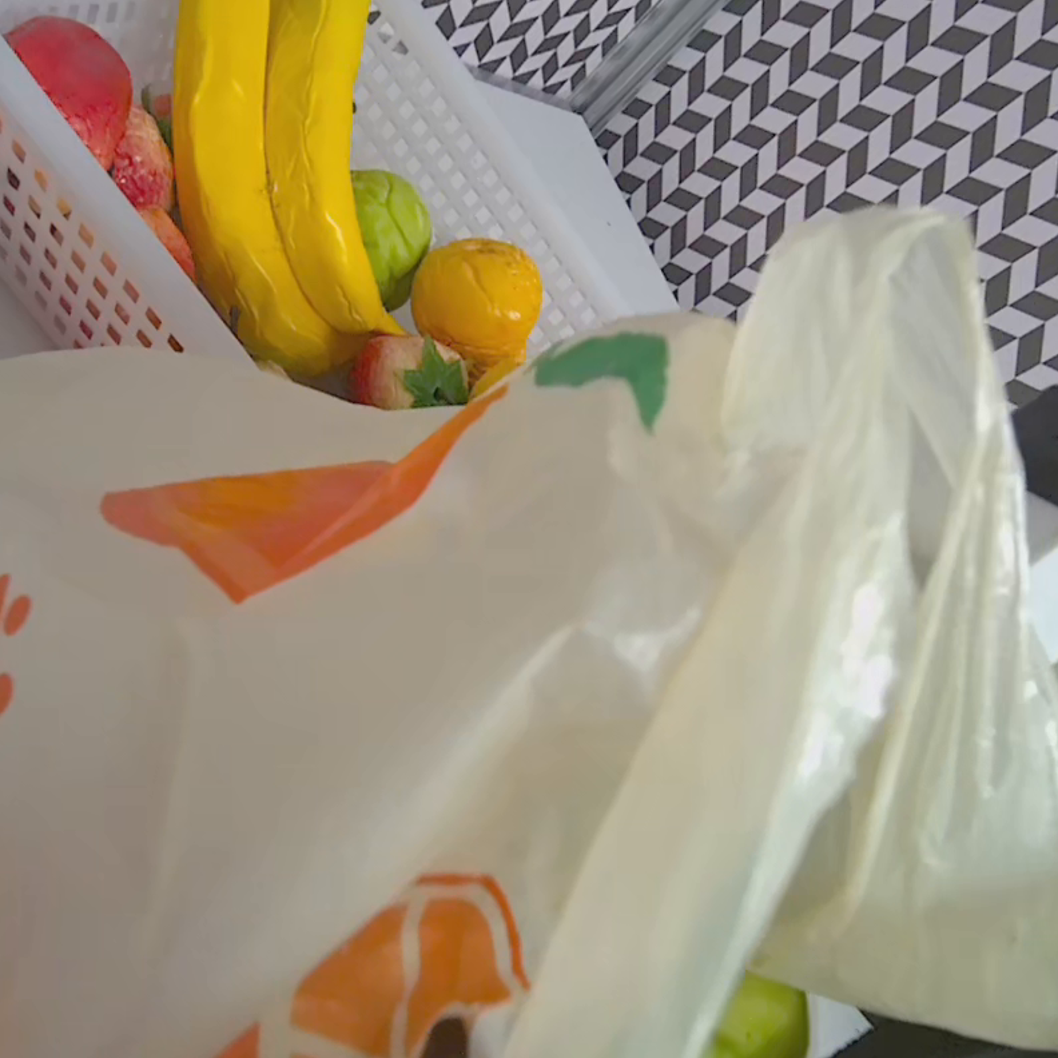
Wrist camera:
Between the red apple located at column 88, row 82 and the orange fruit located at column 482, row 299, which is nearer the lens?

red apple

